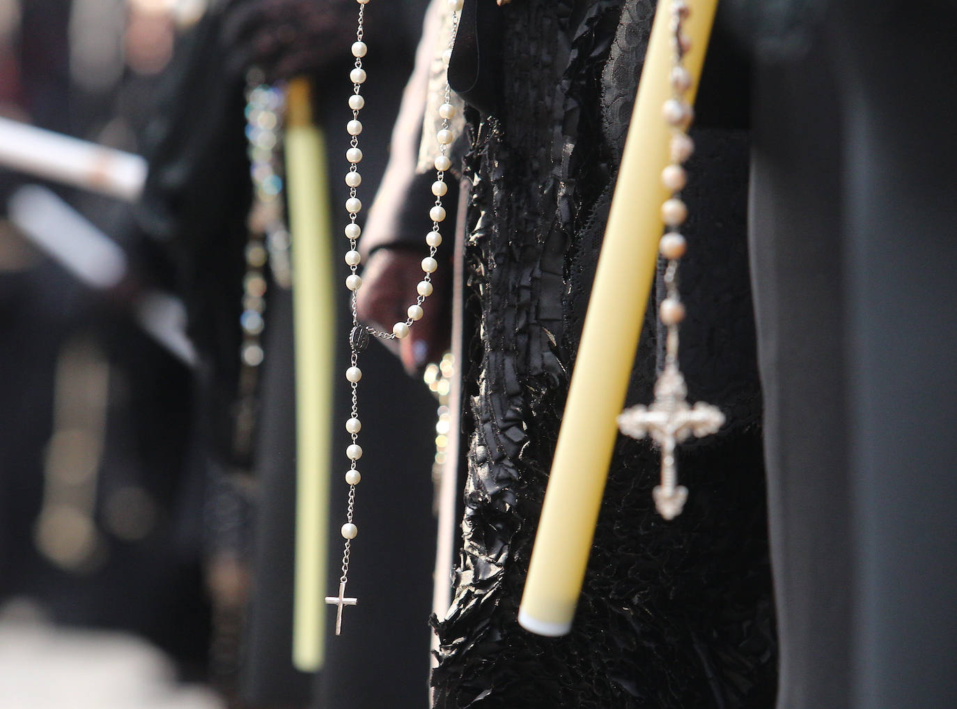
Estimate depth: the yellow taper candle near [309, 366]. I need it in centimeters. Approximately 102.3 cm
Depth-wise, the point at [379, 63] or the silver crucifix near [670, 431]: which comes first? The silver crucifix near [670, 431]
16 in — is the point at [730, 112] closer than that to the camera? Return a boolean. False
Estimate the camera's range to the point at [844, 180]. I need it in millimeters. Approximately 542 mm
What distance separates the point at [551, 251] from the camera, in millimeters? Approximately 660 mm
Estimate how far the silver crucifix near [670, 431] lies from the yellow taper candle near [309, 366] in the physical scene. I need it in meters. Approximately 0.518 m
